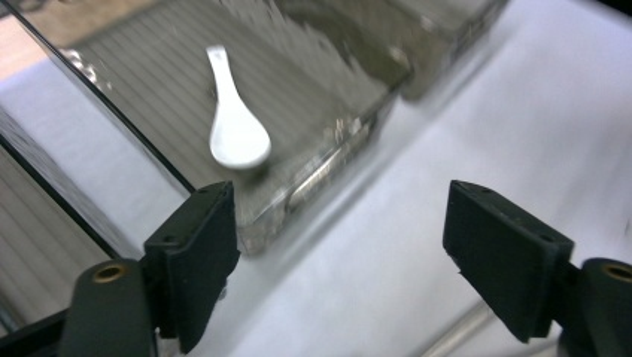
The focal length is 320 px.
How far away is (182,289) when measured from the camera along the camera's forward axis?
6.6 centimetres

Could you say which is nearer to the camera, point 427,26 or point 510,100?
point 427,26

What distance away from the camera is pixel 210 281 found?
0.079 m

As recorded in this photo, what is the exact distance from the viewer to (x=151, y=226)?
22.2 cm

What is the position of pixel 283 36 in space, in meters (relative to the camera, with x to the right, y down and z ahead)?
(-0.028, -0.123, 0.278)

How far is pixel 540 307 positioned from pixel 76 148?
0.290 meters

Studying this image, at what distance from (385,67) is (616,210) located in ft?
0.748

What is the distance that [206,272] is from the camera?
0.248ft

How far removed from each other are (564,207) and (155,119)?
0.336 metres

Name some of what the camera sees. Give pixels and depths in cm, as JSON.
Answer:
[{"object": "white spoon", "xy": [237, 127], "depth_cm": 24.4}]

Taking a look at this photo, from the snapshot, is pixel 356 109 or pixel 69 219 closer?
pixel 69 219

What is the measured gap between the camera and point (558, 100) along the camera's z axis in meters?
0.311

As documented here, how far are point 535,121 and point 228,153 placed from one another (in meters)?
0.276

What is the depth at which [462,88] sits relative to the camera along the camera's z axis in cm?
30.6

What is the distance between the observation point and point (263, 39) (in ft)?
0.994

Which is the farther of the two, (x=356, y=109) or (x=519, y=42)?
(x=519, y=42)

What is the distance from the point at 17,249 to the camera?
0.675ft

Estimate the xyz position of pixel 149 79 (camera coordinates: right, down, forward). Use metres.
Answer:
(-0.141, -0.084, 0.273)
